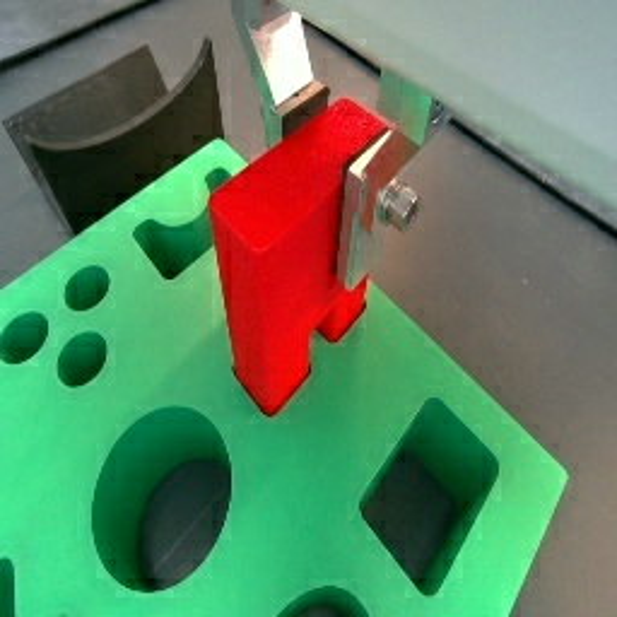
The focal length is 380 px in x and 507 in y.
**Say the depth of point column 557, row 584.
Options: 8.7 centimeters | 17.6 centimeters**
17.6 centimeters

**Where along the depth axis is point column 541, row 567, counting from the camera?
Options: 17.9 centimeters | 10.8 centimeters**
17.9 centimeters

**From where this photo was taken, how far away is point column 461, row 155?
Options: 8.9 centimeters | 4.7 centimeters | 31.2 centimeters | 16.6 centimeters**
31.2 centimeters

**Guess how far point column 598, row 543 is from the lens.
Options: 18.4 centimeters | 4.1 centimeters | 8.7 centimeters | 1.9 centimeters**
18.4 centimeters

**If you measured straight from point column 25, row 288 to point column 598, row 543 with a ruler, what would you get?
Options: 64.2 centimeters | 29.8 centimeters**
29.8 centimeters

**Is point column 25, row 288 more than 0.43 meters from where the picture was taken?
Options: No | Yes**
No

